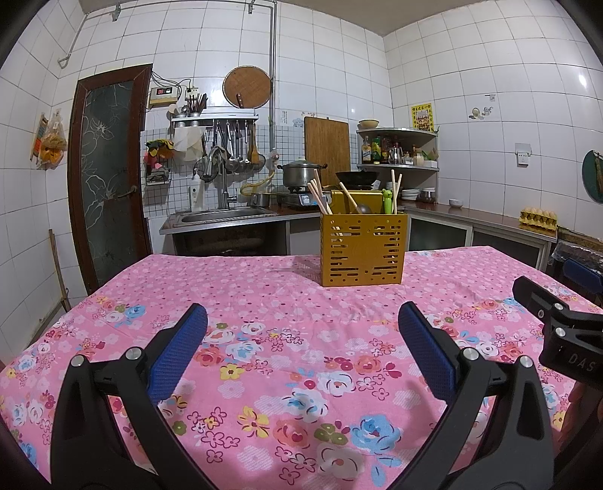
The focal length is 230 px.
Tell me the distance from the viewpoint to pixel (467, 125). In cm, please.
I'd say 140.3 cm.
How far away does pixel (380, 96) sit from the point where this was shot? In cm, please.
The camera is 198.2 cm from pixel (380, 96).
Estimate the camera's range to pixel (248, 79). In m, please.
Around 1.395 m.
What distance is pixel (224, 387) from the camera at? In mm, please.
It's roughly 186 mm from the lens.
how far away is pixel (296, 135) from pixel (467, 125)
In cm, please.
They're about 147.0 cm apart.
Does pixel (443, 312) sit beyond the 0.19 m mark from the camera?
Yes.
